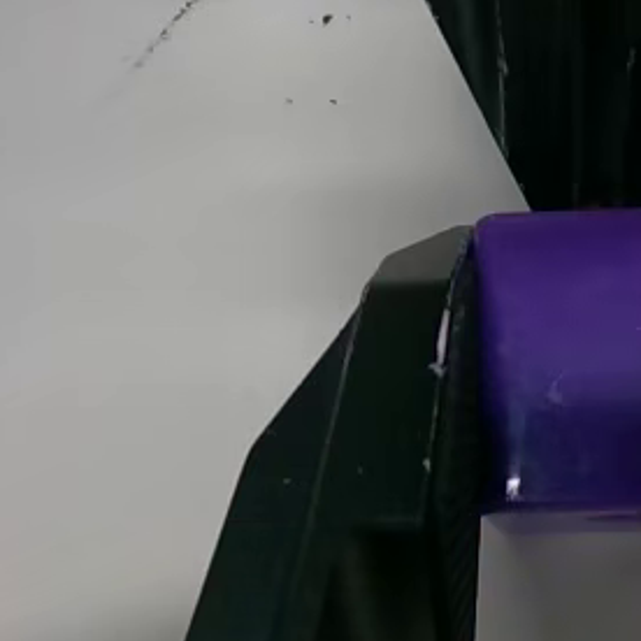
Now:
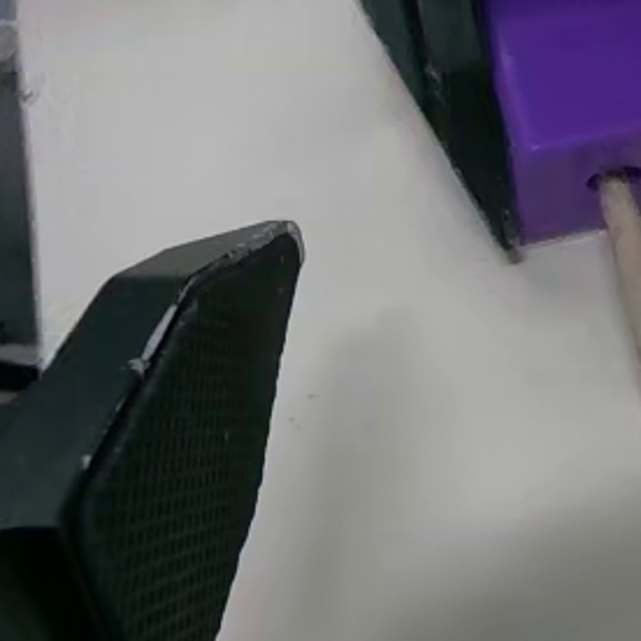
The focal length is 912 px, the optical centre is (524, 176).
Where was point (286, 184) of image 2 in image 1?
[151, 347]
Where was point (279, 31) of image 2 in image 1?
[186, 130]
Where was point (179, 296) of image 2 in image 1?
on the gripper
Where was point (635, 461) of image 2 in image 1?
out of view
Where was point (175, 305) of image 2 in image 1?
on the gripper
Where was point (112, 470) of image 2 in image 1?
on the gripper
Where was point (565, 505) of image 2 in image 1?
out of view
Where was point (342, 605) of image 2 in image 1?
out of view
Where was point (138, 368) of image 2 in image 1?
on the gripper
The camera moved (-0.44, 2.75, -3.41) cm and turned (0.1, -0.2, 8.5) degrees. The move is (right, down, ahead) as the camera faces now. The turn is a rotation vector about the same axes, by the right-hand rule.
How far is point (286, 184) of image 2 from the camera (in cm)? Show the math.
Match in image 1: (151, 347)
Lens distortion: small
Corrected for the turn = (151, 347) rotated by (-0.1, 0.2, -8.5) degrees = (184, 401)
Shift in y = 401 − 184 = 217 px
Pixels from centre = 401 − 176 = 225 px
Depth = (focal length × move down − pixels from centre × move ahead) / shift = (912 × 2.75 − 225 × (-3.41)) / 217 = (2508 − (-767.25)) / 217 = 3275.25 / 217 = 15.1 cm
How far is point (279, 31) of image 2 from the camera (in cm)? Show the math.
Match in image 1: (186, 130)
Lens distortion: small
Corrected for the turn = (186, 130) rotated by (-0.1, 0.2, -8.5) degrees = (187, 182)
Shift in y = 182 − 31 = 151 px
Pixels from centre = 182 − 176 = 6 px
Depth = (focal length × move down − pixels from centre × move ahead) / shift = (912 × 2.75 − 6 × (-3.41)) / 151 = (2508 − (-20.46)) / 151 = 2528.46 / 151 = 16.7 cm
